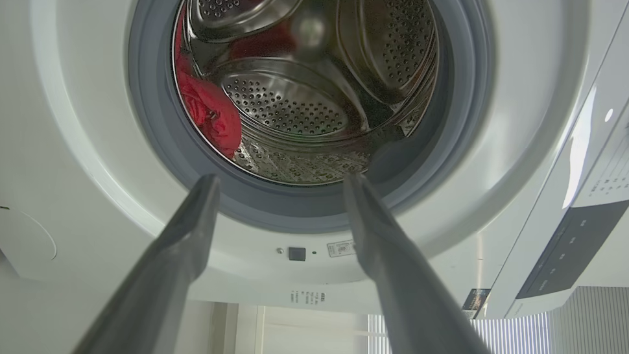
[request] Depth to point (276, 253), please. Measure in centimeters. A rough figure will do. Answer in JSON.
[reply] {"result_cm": 43}
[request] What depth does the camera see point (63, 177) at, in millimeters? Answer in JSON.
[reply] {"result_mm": 352}
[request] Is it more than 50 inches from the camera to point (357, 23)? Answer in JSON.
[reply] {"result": false}
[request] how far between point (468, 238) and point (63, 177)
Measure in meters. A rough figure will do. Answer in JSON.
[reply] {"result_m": 0.48}
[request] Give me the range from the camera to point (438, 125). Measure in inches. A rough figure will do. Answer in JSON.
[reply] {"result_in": 13}
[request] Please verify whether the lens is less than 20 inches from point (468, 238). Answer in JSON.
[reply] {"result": true}
